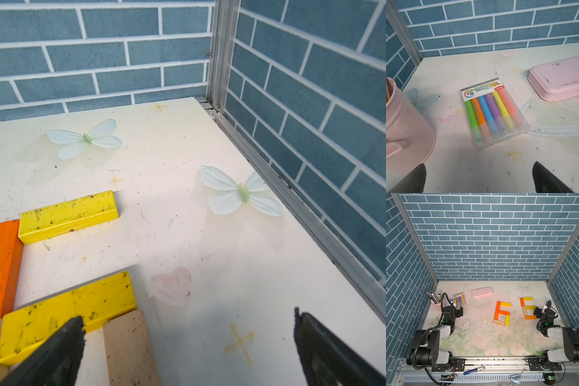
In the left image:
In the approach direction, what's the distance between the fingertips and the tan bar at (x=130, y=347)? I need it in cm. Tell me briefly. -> 2.8 cm ahead.
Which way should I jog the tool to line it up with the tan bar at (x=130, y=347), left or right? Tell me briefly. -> My answer: left.
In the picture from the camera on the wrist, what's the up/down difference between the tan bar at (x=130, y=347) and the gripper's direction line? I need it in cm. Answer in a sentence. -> Offset is 6.2 cm down.
